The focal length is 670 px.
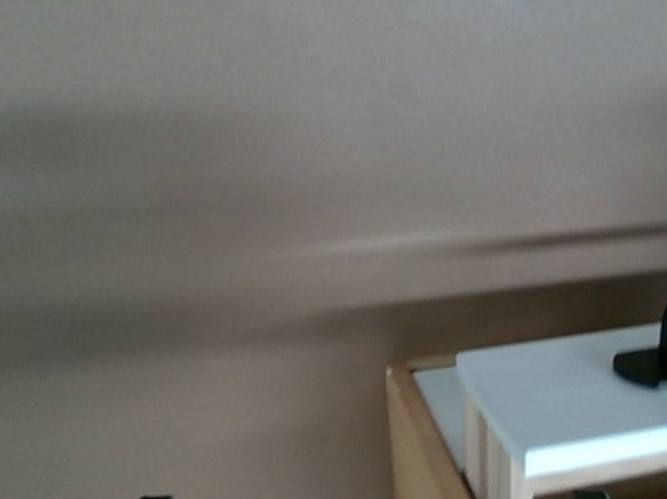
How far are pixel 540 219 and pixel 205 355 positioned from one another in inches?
8.18

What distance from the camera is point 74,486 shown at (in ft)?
1.294

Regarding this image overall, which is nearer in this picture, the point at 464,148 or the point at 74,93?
the point at 74,93

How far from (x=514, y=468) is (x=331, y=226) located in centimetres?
18.2

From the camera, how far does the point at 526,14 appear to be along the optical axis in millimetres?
354

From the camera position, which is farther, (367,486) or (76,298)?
(367,486)

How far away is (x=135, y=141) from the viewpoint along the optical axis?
0.348 m

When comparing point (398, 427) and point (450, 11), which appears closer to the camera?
point (450, 11)

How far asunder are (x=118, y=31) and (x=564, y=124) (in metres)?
0.240

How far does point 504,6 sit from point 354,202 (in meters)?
0.134

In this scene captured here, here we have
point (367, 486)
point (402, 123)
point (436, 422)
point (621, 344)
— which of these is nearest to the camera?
point (621, 344)

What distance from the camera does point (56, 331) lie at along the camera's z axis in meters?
0.369

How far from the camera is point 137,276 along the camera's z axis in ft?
1.203

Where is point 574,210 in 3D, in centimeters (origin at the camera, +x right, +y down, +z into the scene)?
(14.5, -2.3, 38.8)

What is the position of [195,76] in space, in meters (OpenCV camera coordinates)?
(-0.067, -0.086, 0.343)

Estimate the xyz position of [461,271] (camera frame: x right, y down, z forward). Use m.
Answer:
(0.076, 0.013, 0.389)

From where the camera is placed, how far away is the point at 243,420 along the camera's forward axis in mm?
397

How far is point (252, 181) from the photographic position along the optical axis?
36.1cm

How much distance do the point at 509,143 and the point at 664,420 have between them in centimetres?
19.8

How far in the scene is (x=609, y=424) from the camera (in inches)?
8.46

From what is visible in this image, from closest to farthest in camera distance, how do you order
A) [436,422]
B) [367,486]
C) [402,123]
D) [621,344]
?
[621,344] → [436,422] → [402,123] → [367,486]

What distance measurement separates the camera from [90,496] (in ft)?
1.304

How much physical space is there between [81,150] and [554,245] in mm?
264
